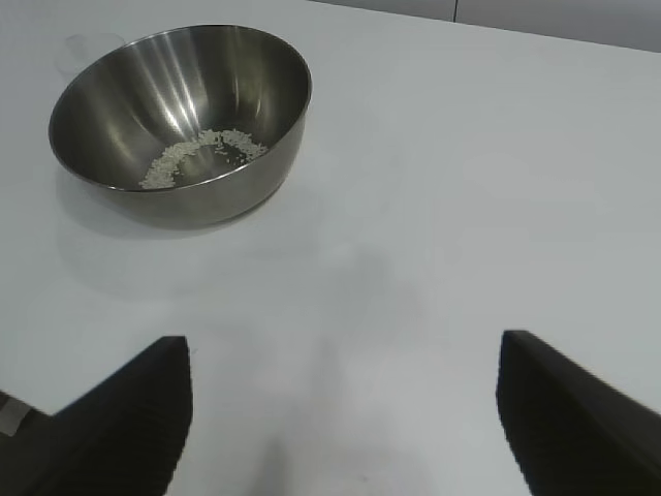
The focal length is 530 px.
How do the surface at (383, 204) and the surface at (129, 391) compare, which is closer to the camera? surface at (129, 391)
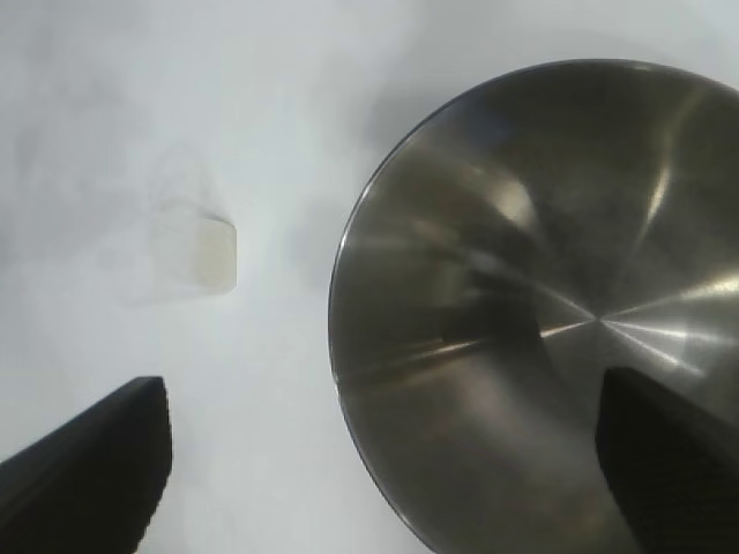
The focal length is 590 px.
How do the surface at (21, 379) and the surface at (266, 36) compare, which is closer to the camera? surface at (266, 36)
